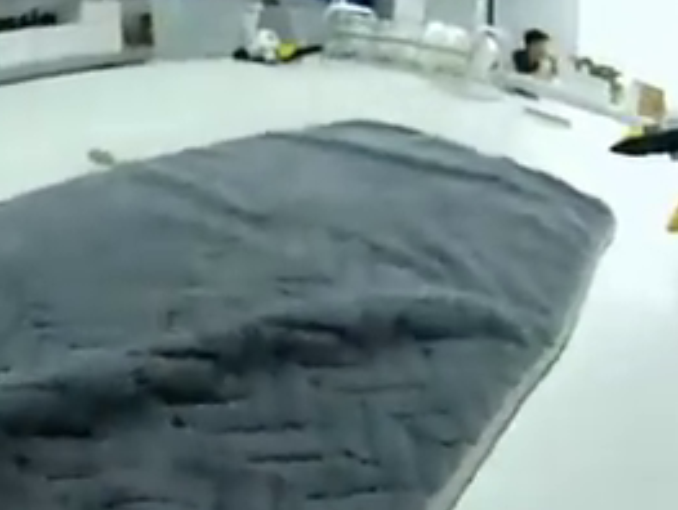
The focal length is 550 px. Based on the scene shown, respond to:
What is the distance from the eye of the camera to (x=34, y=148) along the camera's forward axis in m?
0.463

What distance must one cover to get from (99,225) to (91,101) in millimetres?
518

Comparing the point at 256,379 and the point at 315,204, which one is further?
the point at 315,204

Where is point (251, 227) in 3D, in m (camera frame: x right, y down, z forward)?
(-0.049, -0.015, 0.308)

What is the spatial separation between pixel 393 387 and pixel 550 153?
67.3 centimetres

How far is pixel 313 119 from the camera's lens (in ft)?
2.154

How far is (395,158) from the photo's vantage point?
0.503 meters

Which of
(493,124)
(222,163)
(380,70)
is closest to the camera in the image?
(222,163)

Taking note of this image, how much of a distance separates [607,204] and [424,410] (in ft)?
1.450

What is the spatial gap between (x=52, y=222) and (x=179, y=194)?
87 millimetres

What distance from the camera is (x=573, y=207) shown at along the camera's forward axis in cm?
48.4

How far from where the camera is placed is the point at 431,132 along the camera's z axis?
690 millimetres

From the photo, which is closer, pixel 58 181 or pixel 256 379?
pixel 256 379

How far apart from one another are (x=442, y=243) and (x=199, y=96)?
56.3cm

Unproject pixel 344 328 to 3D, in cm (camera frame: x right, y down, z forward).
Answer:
(0.2, 3.0, 22.6)

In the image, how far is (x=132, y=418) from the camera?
155mm

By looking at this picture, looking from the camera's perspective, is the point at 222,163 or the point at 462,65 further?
the point at 462,65

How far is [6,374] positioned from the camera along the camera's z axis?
0.163 m

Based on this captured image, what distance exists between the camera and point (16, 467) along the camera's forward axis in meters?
0.128

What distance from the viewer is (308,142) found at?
517 mm

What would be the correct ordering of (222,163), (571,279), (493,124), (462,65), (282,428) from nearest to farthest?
(282,428) → (571,279) → (222,163) → (493,124) → (462,65)

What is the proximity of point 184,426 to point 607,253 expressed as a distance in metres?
0.370

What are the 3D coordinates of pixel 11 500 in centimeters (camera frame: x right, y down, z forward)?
(-8.7, 6.6, 11.8)
